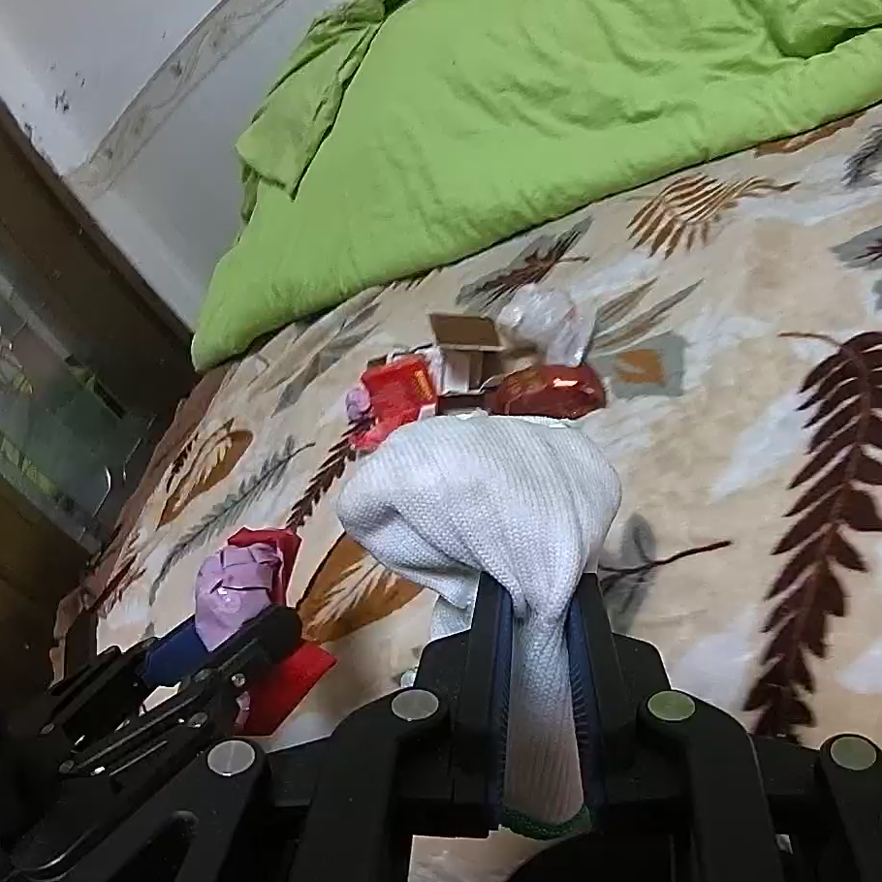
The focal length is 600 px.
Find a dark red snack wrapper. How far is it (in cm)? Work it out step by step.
Location: (559, 392)
Endpoints: (493, 390), (605, 392)
Span in pixels = √((605 - 493)² + (392 - 390)²) = 112 px
Physical span ≈ 6.7 cm
Depth = focal length · physical span / span in pixels = 600 · 6.7 / 112 = 35.9 cm
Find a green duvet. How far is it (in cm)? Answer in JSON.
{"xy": [635, 20], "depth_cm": 56.8}
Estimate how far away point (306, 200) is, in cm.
72.0
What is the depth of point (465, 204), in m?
0.626
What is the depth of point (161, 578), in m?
0.500
